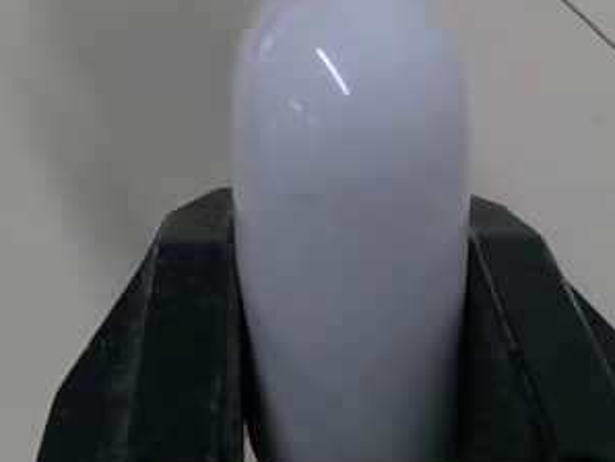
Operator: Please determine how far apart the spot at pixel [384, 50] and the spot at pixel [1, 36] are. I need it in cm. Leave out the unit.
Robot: 20.5
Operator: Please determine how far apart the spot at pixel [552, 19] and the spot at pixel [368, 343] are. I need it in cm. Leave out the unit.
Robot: 21.6
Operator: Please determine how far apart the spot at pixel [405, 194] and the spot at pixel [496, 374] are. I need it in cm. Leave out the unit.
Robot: 1.6
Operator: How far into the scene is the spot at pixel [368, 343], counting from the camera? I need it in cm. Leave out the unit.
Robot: 6.9
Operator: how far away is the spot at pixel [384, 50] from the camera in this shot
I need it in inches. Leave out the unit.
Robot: 2.6
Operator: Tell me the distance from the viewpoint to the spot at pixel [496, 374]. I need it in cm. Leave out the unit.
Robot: 6.8
